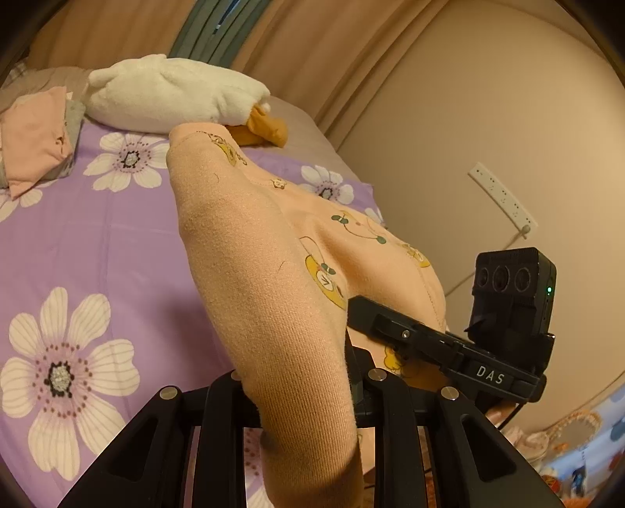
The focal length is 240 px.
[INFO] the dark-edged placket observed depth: Not in frame
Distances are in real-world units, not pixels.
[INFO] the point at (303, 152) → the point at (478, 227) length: 900mm
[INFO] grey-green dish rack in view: NO
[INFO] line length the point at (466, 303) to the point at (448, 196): 565mm
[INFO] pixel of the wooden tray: Wooden tray not found
